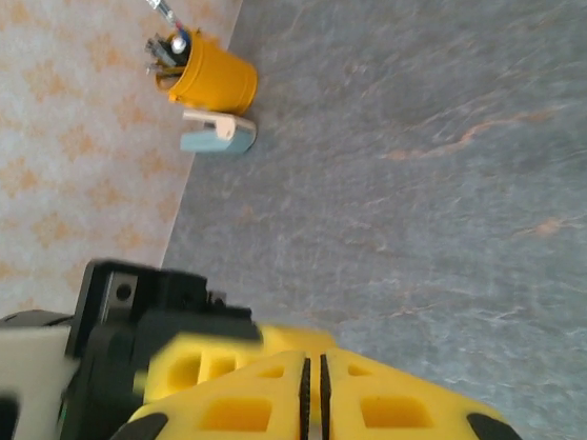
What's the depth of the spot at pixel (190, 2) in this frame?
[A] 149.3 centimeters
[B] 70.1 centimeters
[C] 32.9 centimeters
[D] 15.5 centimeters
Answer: B
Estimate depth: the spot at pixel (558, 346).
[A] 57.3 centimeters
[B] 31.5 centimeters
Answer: B
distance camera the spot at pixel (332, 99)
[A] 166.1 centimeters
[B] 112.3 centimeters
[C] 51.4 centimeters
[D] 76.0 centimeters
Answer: C
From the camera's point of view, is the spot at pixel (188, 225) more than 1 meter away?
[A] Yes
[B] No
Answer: B
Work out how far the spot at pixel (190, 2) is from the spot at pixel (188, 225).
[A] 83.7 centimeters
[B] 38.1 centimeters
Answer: B
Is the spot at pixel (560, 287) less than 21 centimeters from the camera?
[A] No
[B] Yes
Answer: A
